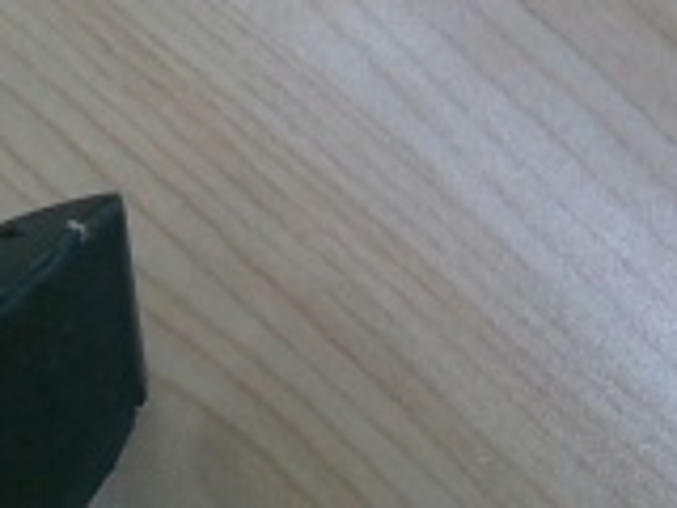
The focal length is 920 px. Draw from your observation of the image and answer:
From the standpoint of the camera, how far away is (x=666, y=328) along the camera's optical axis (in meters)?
0.102

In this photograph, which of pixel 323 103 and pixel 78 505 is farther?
pixel 323 103

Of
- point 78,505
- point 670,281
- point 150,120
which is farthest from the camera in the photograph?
point 150,120

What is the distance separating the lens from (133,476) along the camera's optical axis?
0.110 m

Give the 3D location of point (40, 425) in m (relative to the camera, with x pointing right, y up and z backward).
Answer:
(-0.022, -0.013, -0.077)

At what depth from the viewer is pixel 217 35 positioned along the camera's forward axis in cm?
12.8

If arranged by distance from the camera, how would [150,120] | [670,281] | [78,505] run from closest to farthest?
1. [78,505]
2. [670,281]
3. [150,120]

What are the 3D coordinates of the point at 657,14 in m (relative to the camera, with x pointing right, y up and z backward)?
(0.042, 0.032, -0.116)

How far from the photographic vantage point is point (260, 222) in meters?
0.117

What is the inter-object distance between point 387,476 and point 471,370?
0.58 inches

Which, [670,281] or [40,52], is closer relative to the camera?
[670,281]

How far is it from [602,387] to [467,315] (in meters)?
0.018

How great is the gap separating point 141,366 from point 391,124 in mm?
42

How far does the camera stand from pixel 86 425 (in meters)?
0.083

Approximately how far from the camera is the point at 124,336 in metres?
0.089

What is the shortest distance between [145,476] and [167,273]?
24mm

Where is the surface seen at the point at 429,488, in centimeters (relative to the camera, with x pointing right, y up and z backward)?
(1.0, -2.5, -10.2)

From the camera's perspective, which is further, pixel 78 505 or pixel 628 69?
pixel 628 69

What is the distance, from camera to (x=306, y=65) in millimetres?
123

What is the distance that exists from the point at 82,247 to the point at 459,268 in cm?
4.5

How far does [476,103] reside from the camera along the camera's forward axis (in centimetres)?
11.6

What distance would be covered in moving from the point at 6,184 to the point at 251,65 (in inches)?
1.34

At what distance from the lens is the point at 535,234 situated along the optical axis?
4.30 inches
